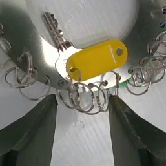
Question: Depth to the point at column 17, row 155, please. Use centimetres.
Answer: Approx. 6.7 centimetres

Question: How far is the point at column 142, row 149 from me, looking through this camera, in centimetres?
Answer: Approx. 7.4 centimetres

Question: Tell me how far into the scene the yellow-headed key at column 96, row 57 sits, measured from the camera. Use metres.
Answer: Approx. 0.188 metres

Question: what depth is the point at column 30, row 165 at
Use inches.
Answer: Approx. 3.3 inches

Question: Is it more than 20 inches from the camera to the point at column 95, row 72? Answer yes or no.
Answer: No

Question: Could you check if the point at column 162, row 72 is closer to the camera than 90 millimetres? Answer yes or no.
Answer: No

